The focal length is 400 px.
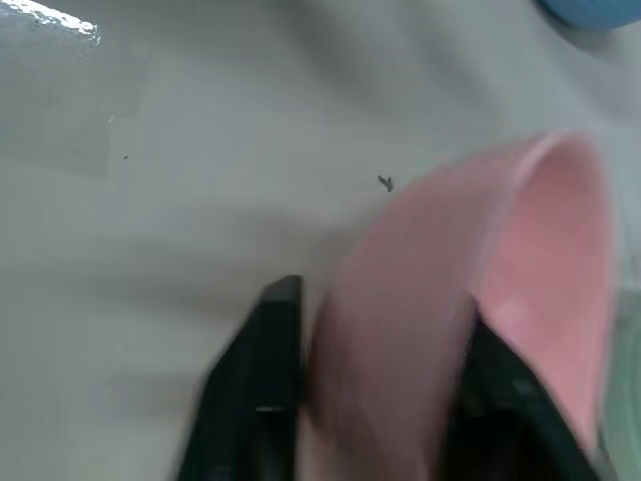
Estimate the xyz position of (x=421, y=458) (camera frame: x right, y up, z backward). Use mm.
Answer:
(16, -34, -61)

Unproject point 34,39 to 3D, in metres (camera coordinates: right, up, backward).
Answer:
(-0.081, 0.058, -0.112)

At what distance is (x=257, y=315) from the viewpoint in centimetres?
7.2

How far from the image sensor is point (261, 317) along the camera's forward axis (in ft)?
0.234

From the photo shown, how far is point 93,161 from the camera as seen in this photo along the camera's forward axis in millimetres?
120

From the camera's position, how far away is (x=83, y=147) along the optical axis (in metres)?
0.119

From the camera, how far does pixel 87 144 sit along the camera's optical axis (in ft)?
0.393

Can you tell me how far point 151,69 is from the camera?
0.438ft

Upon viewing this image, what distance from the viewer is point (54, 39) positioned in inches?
4.54

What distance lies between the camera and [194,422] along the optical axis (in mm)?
62

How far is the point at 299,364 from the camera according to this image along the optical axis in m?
0.065

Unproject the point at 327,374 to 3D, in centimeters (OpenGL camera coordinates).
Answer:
(0.2, -2.5, -7.3)
